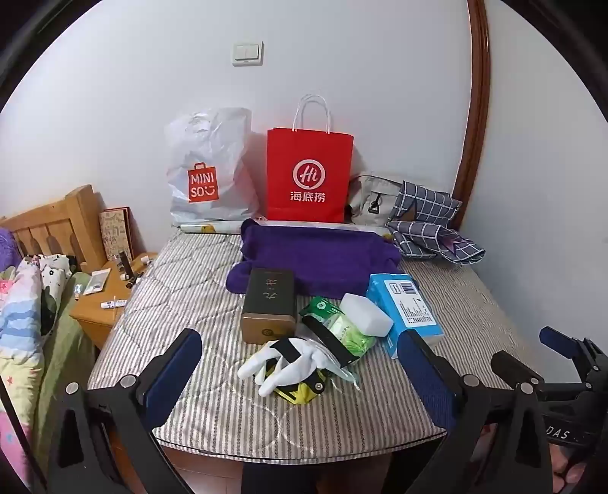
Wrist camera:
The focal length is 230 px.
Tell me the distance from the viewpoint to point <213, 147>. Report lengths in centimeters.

50.4 cm

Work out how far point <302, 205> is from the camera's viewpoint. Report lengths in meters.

0.650 m

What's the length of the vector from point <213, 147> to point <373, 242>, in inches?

18.8 in

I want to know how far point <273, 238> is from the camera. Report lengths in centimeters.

58.7 cm

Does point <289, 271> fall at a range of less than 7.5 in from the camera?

nope

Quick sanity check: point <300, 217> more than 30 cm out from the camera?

yep

